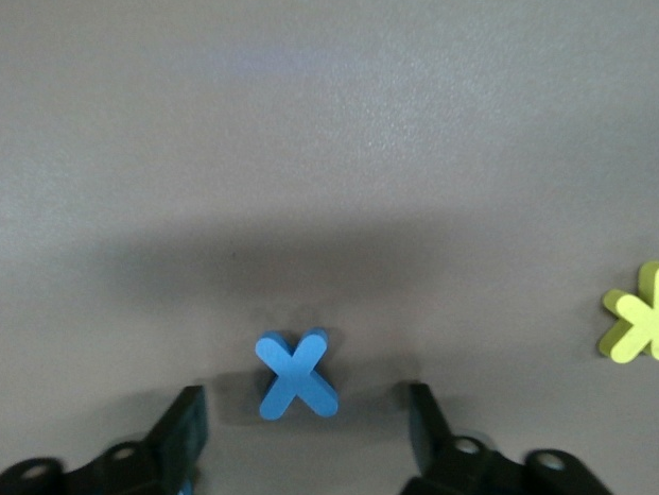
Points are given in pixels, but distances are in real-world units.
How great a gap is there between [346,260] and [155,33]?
0.10 m

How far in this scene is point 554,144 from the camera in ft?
0.44

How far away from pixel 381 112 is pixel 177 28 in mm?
71

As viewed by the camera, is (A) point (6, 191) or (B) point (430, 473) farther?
(A) point (6, 191)

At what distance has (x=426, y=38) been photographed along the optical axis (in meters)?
0.13

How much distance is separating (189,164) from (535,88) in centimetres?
11.7

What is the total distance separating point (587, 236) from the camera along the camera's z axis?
0.453 ft

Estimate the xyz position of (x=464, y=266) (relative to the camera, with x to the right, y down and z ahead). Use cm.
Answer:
(4.7, 0.6, 14.2)

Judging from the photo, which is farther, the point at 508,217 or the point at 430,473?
the point at 508,217

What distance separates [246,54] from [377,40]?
0.04 meters

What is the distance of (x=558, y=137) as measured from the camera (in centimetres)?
13.3

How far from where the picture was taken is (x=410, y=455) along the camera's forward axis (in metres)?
0.15

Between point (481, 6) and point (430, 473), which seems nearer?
point (430, 473)

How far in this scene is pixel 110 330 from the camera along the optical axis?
0.502 ft

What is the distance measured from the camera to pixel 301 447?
0.16 meters

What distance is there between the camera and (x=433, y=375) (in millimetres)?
149

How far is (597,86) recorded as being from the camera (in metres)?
0.13

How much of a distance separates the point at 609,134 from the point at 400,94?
0.07 m

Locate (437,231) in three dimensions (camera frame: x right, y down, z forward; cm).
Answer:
(3.7, -0.6, 14.0)

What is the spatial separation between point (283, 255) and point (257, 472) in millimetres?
87

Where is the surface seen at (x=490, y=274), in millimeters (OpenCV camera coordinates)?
(56, 9, 142)
